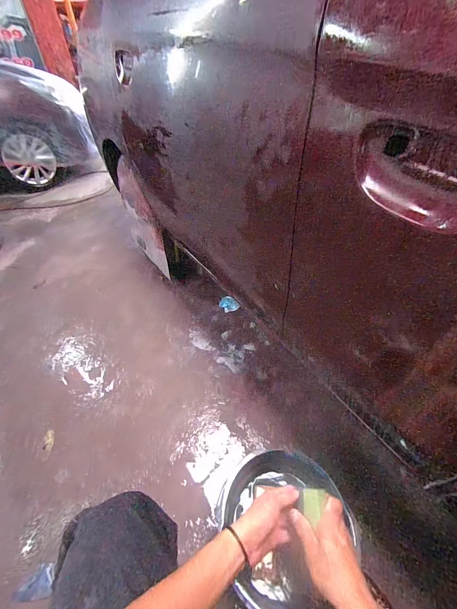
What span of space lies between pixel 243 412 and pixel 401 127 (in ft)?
2.75

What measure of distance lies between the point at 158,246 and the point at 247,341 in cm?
60.8

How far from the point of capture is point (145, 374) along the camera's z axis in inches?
39.69

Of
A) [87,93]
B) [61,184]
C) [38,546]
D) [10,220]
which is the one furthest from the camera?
[61,184]

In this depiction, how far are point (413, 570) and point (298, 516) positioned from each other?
0.40 meters

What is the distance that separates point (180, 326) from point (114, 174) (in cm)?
81.3

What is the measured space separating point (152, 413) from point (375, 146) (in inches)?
35.17

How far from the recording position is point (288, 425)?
857 mm

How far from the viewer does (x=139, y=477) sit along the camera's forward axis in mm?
734

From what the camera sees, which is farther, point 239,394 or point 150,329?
point 150,329

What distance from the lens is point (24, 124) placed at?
1.70 metres

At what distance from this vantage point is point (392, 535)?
2.105 ft

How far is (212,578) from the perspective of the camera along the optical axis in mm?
371

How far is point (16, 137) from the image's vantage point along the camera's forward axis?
1.67m

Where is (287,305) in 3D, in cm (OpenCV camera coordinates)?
(24.8, 0.5, 113.3)

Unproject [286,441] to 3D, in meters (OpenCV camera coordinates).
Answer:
(0.176, 0.421, 0.821)

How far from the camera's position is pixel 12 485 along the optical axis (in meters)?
0.73

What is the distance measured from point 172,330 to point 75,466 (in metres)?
0.57

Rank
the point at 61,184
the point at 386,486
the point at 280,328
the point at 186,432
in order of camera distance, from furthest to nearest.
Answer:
the point at 61,184
the point at 280,328
the point at 186,432
the point at 386,486

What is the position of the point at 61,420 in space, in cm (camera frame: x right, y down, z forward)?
(-56.7, 39.5, 91.1)

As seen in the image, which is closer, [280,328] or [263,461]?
[263,461]

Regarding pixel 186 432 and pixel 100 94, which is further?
pixel 100 94

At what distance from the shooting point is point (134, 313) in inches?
51.01
